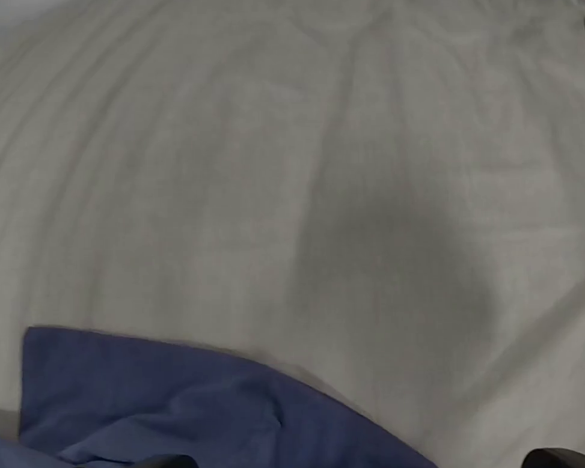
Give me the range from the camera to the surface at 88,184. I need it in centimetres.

27.7 cm

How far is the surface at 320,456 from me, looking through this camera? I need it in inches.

6.0 in

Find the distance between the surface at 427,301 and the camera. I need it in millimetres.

195 mm

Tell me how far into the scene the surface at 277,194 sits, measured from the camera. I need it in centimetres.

24.5 cm

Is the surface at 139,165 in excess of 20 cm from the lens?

yes

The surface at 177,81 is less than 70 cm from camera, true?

yes

